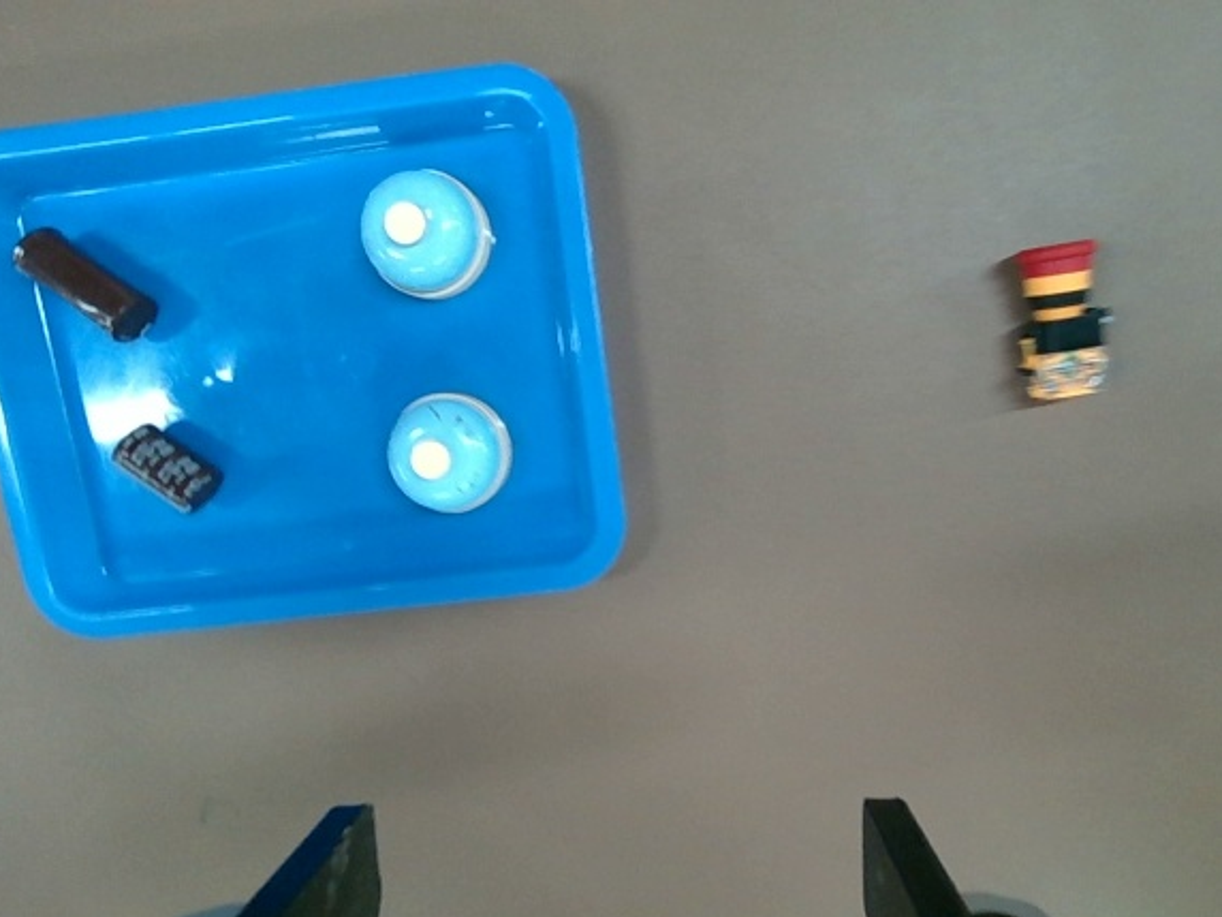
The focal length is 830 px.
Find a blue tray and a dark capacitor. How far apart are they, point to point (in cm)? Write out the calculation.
Blue tray: pixel (280, 362), depth ≈ 45.2 cm
Dark capacitor: pixel (43, 255), depth ≈ 41.8 cm
Difference in the image plane ≈ 11.6 cm
Depth difference = 45.2 − 41.8 = 3.4 cm
Distance = √(difference in the image plane² + depth difference²) = √(11.6² + 3.4²) = 12.1 cm
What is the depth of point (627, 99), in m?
0.425
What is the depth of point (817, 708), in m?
0.479
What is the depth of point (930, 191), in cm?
42.8
